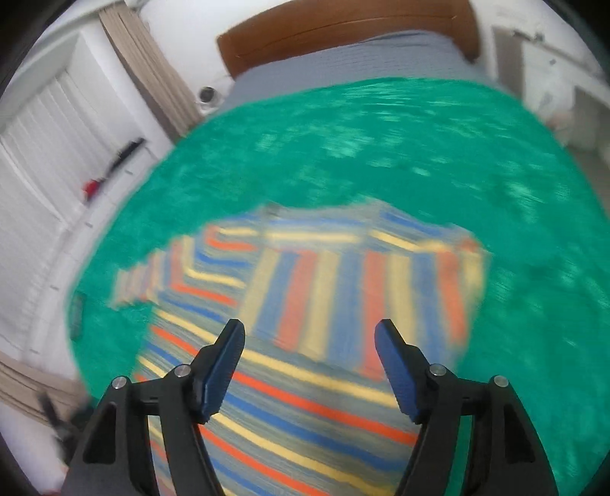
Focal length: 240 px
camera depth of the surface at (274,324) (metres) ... 0.248
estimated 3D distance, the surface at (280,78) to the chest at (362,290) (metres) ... 1.355
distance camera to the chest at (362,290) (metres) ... 0.236
